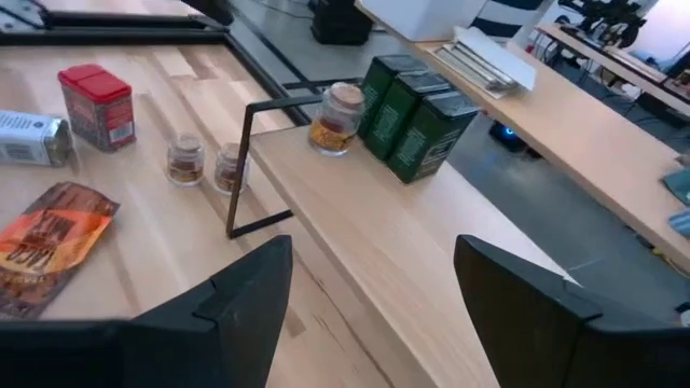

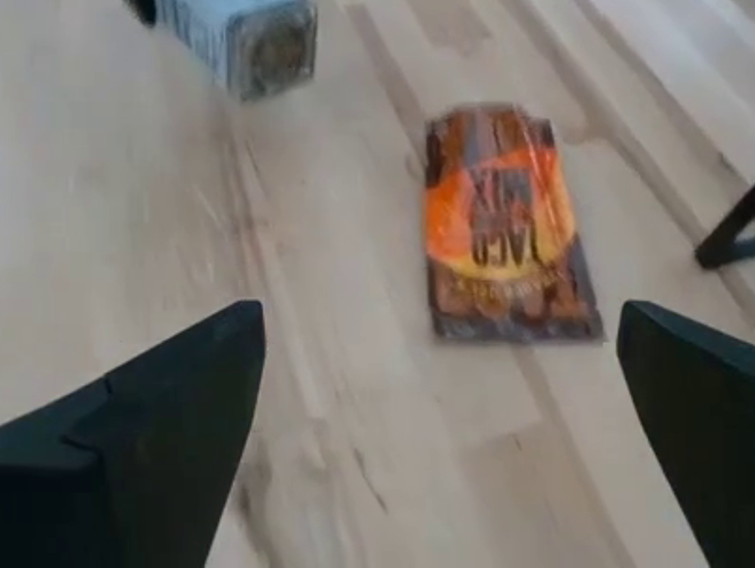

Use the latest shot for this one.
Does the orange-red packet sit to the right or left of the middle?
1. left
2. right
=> 2. right
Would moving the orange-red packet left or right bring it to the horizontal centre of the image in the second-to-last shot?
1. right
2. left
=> 1. right
